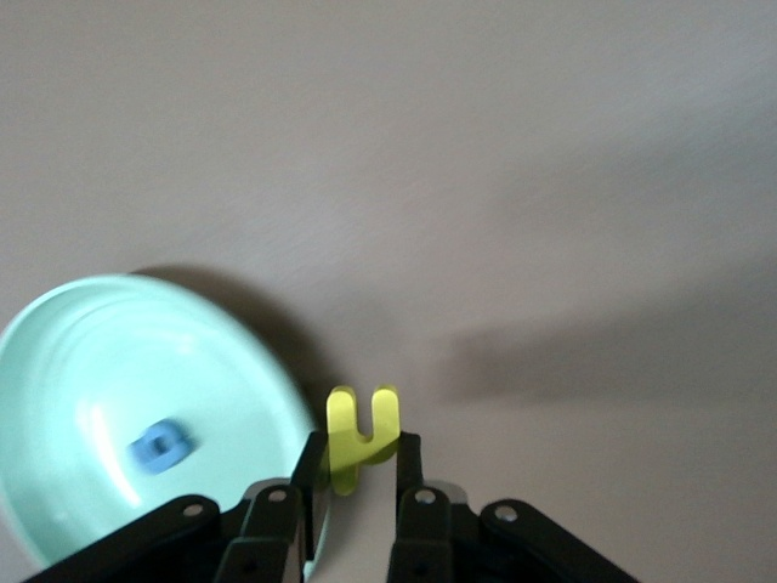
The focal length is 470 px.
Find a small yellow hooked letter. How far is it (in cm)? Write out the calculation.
Location: (352, 450)
Endpoints: (329, 441), (397, 437)
Size in the image = √((397 - 329)² + (441 - 437)²) = 68 px
Physical size ≈ 2.1 cm
Depth = focal length × physical size / size in the image = 470 × 2.1 / 68 = 14.5 cm
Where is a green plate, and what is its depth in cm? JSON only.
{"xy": [109, 357], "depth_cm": 25.6}
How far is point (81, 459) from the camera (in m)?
0.27
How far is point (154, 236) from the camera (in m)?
0.24
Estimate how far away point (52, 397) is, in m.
0.27
